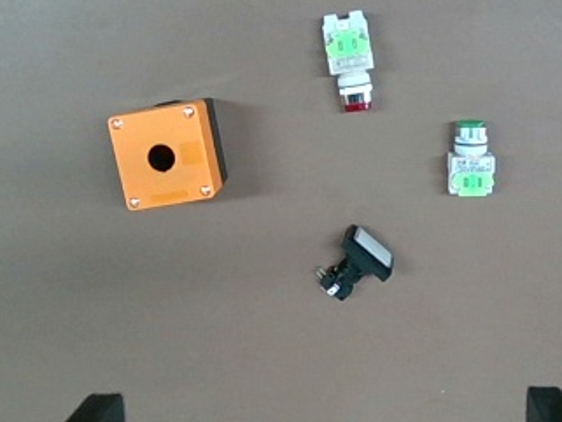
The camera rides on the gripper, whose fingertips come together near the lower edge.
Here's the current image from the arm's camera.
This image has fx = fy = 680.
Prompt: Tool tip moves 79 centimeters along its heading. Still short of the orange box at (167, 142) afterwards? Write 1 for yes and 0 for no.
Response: 0

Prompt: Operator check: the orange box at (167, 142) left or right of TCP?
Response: Left.

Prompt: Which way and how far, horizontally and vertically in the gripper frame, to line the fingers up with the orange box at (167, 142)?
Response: 15.2 centimeters left, then 3.5 centimeters up.

